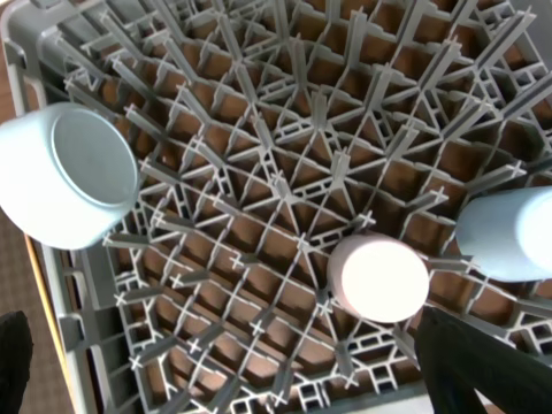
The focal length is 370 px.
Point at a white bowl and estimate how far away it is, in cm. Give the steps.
Pixel: (62, 171)
Endpoints: (11, 119), (113, 226)
Size in the image = sqrt((113 - 11)^2 + (226 - 119)^2) = 148 px
Physical size: about 10.5 cm
Distance from the camera = focal length * physical size / size in the image = 370 * 10.5 / 148 = 26.2 cm
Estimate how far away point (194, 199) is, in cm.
40.1
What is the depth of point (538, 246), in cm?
23.7
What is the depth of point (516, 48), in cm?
34.7
